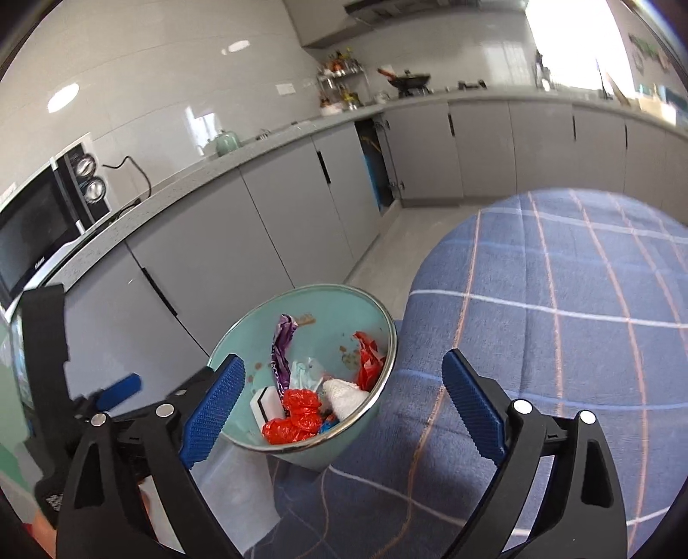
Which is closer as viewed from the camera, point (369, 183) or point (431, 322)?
point (431, 322)

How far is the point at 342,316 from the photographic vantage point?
355mm

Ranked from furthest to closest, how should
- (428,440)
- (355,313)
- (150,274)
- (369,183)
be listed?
(369,183) → (150,274) → (355,313) → (428,440)

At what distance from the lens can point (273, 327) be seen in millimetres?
361

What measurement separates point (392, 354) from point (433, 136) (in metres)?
1.639

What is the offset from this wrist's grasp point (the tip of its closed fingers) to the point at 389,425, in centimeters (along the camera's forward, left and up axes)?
(2.7, -3.2, -5.8)

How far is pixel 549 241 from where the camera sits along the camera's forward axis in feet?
0.818

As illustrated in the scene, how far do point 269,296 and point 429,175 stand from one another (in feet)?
4.457

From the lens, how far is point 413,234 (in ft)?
5.121

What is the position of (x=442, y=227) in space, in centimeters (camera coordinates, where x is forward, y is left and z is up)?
(153.2, -62.8, 33.8)

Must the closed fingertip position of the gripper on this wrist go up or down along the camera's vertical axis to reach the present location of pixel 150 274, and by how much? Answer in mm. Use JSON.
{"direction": "up", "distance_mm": 54}

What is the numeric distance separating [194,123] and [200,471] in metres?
1.506

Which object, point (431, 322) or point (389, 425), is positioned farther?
point (431, 322)

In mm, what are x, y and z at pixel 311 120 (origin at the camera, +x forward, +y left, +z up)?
(1721, 218, 1217)

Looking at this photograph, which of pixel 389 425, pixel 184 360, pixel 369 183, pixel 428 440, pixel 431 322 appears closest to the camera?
pixel 428 440

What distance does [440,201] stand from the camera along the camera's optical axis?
67.37 inches

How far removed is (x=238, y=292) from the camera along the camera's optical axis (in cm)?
75.2

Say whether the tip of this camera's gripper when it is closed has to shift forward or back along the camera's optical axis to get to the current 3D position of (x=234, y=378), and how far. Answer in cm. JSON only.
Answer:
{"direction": "back", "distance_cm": 3.2}

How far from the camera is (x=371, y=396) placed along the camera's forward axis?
0.197 m

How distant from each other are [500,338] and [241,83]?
1734 millimetres

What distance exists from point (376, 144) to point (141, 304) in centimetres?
170.0

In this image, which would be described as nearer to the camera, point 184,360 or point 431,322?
point 431,322

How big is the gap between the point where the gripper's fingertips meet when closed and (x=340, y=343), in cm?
27.2

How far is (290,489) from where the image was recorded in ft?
1.132

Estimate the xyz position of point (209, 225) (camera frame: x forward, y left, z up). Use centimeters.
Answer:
(64.3, 35.1, 15.2)

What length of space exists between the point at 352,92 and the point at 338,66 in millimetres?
299

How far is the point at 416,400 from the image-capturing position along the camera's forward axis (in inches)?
6.33
